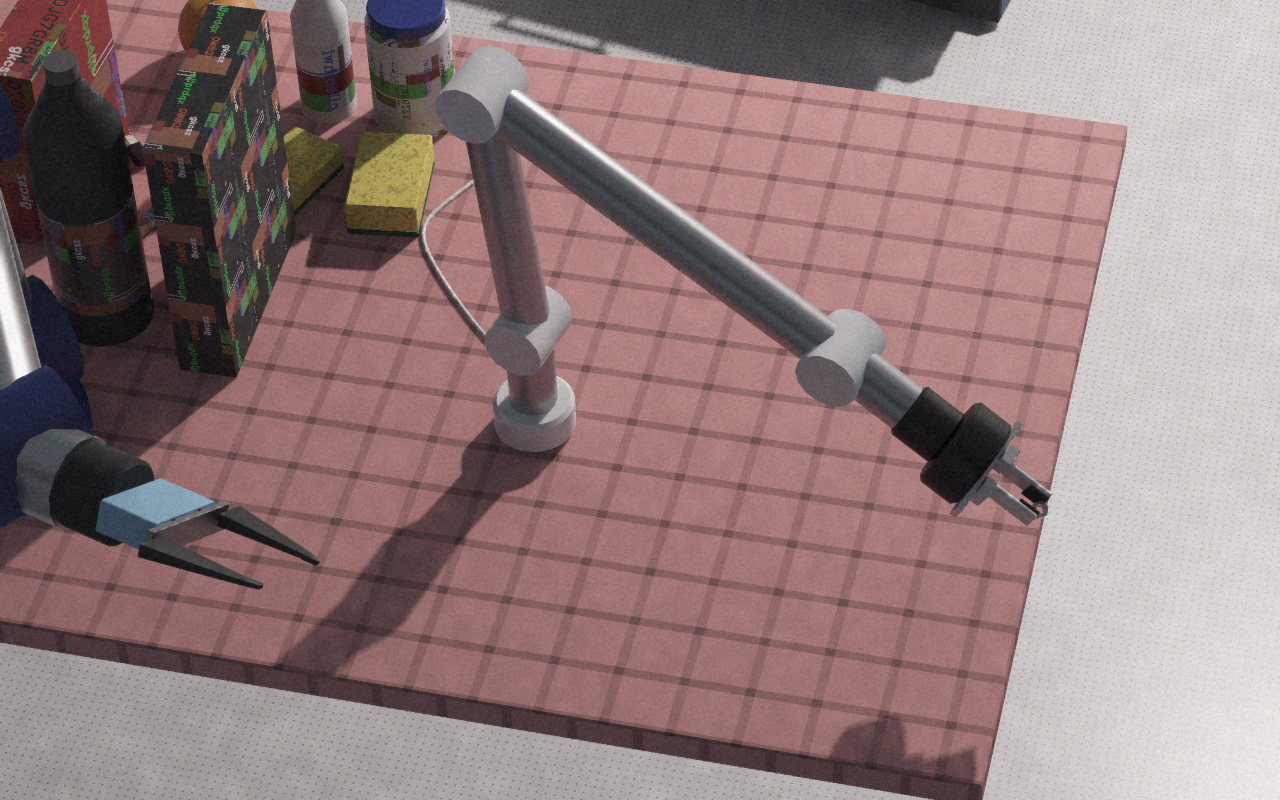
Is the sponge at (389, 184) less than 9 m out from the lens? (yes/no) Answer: Yes.
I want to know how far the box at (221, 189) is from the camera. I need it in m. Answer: Approx. 3.33 m.
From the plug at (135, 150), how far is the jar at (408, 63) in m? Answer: Approx. 0.29 m.
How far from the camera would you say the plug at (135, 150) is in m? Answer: Approx. 3.66 m.
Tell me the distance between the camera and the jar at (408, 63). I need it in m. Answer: Approx. 3.60 m.
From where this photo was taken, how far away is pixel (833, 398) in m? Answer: Approx. 3.15 m.
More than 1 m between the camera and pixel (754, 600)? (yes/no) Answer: Yes.
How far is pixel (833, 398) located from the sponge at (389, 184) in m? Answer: Approx. 0.62 m.
